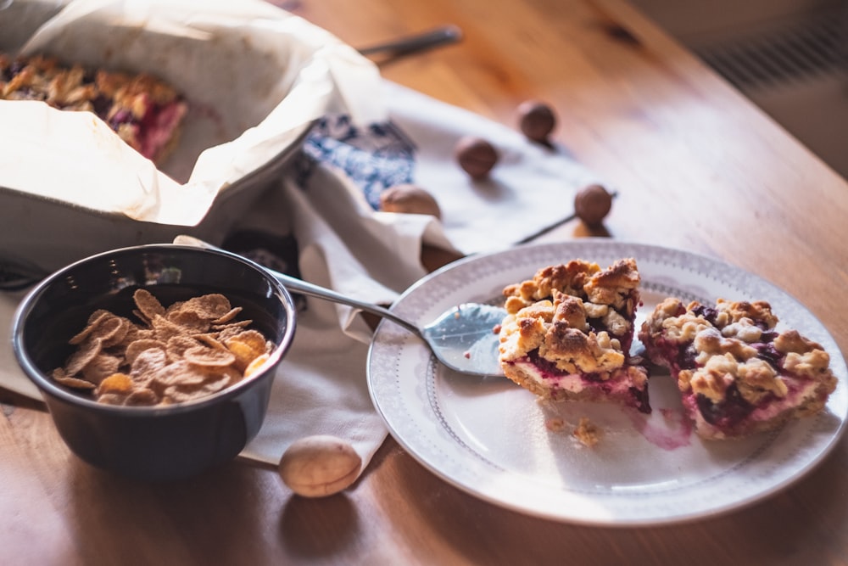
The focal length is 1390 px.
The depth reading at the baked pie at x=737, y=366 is 63.7 cm.
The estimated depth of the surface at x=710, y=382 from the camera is 63.3 cm.
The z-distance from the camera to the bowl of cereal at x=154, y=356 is 63.2 cm.
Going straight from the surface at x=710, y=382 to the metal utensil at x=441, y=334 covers 14.8 cm.
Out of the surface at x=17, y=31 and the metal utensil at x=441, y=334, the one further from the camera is the surface at x=17, y=31.
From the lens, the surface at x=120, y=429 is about 59.2 cm away.
